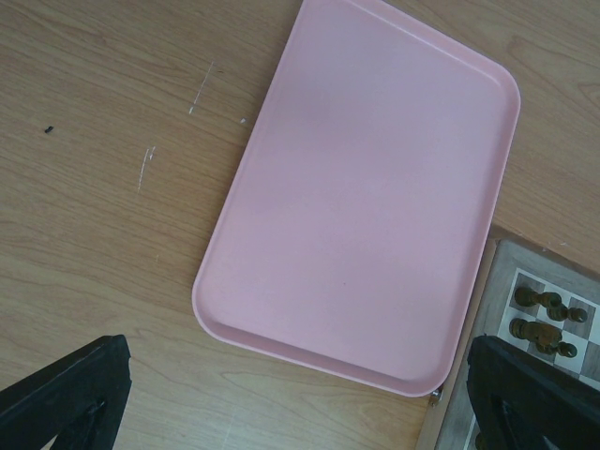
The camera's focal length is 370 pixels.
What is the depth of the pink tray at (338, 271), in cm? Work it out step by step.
Real size ≈ 30.8 cm
Edges: (310, 366), (413, 19)
Size in pixels = √((413 - 310)² + (366 - 19)²) = 362 px
Distance from the camera = focal length · real size / size in pixels = 370 · 30.8 / 362 = 31.5 cm
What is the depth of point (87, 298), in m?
0.255
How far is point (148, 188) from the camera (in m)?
0.270
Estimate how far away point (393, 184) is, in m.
0.315
